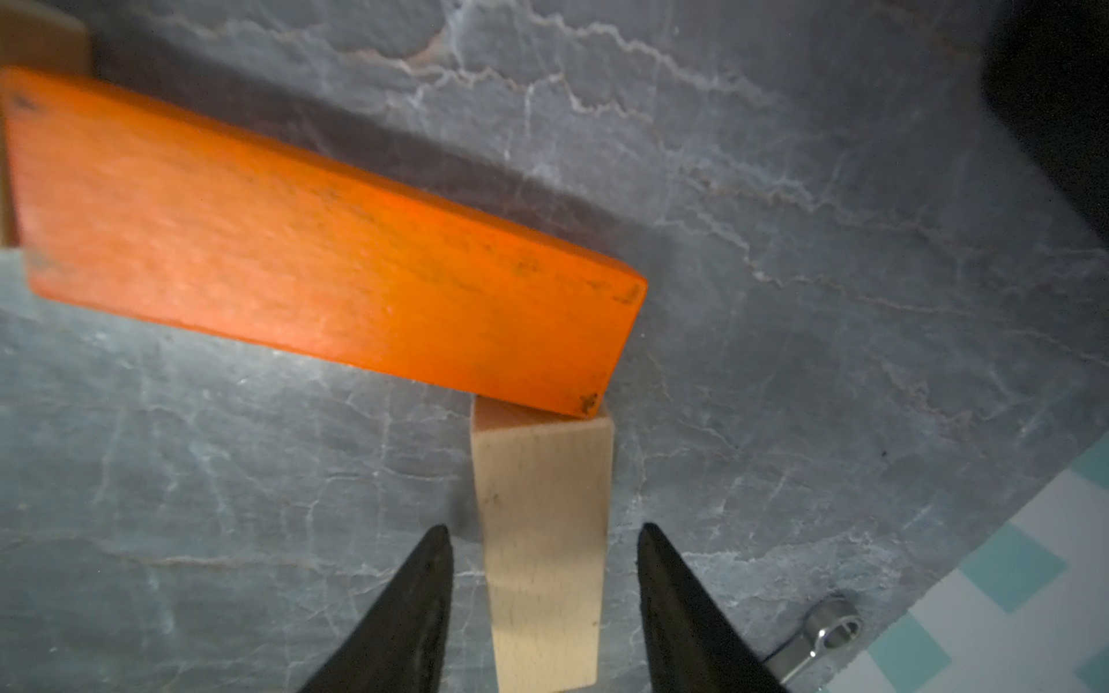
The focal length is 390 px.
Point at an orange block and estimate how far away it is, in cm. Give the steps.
Position in the image: (190, 224)
Opposite edges: (282, 349), (328, 160)
Size in pixels = √((328 - 282)² + (349 - 160)²) = 195 px
Actual size ≈ 3.0 cm
Distance from the camera = focal length · actual size / size in pixels = 390 · 3.0 / 195 = 6.0 cm
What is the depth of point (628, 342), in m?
0.090
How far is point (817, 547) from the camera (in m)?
0.132
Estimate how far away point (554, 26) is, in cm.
6.5
